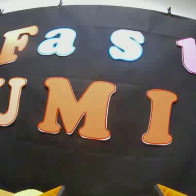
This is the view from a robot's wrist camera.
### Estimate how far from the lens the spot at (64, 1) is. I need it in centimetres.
109.0 cm

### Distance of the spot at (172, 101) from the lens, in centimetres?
80.5 cm

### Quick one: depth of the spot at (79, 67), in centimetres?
87.0 cm

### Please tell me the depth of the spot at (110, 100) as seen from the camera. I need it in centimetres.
81.7 cm

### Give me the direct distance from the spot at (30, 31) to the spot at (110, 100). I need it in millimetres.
764 mm

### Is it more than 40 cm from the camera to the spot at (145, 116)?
yes

